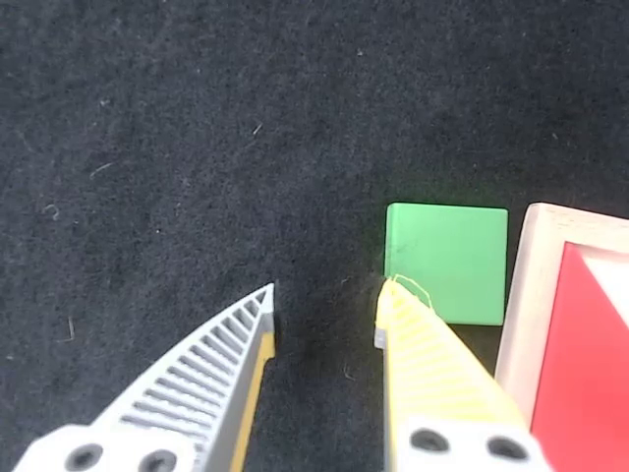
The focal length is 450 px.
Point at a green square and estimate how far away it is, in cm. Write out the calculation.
Position in the image: (446, 260)
Edge pixels: (384, 261), (506, 266)
Size in pixels = √((506 - 384)² + (266 - 261)²) = 122 px
True size ≈ 3.5 cm
Distance = focal length × true size / size in pixels = 450 × 3.5 / 122 = 12.9 cm
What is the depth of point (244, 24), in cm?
14.0
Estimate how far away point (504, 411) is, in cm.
7.7
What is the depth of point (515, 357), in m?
0.134
